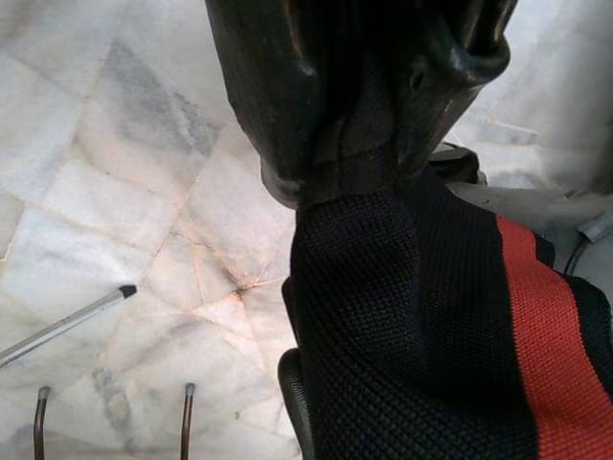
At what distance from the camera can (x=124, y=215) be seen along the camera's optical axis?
81.9 cm

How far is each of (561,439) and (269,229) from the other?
805mm

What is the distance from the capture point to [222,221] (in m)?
0.842

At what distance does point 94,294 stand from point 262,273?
0.403m

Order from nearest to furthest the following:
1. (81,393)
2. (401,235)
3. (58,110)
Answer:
(401,235), (58,110), (81,393)

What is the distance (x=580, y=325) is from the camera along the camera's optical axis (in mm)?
82

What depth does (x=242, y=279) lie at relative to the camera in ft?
2.998

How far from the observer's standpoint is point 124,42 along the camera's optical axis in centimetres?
67.6

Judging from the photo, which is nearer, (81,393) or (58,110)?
(58,110)

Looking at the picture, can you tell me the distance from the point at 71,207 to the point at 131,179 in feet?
0.493

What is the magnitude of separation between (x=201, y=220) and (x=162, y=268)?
6.19 inches

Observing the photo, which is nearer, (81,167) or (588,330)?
(588,330)

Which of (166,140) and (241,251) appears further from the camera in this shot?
(241,251)

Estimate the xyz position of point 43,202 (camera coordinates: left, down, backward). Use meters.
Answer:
(0.555, -0.078, -0.797)

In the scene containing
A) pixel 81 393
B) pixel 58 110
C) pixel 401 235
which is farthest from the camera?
pixel 81 393

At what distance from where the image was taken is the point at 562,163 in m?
0.840

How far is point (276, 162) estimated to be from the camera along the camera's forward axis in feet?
0.234

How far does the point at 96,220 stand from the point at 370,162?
2.923 ft

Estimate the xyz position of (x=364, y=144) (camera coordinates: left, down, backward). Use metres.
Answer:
(-0.009, -0.015, -0.061)

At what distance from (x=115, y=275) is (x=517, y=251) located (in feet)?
3.063

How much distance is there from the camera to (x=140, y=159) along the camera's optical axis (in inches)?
30.24

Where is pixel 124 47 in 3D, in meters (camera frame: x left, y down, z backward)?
(0.329, -0.347, -0.679)

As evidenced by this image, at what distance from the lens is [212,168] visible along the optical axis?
785 mm
